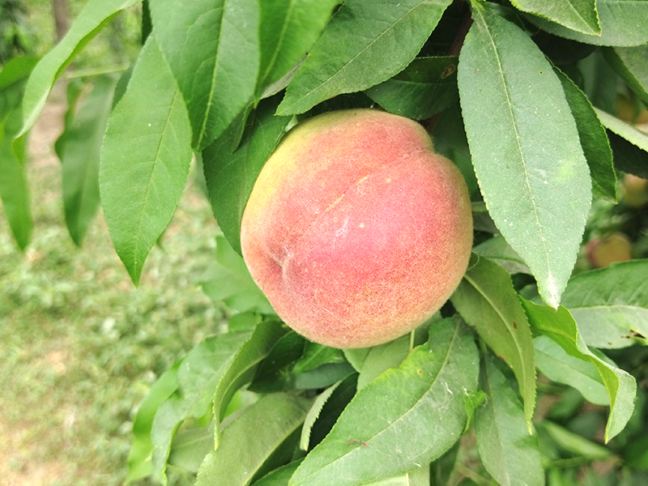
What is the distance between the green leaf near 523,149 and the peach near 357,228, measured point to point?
2.2 in
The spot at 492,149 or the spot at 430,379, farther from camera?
the spot at 430,379
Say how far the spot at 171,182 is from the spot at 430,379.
4.3 in
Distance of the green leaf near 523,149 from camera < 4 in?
nope
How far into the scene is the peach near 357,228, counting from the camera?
10.5 in
